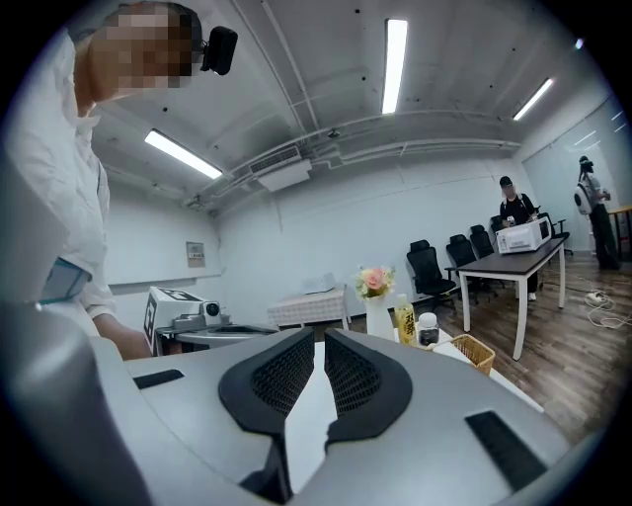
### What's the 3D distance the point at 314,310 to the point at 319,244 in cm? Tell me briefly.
About 129 cm apart.

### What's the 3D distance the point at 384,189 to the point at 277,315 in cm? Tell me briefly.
About 263 cm apart.

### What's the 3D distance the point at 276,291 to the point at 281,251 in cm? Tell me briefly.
About 76 cm apart.

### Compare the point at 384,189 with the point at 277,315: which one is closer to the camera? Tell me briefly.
The point at 277,315 is nearer the lens.

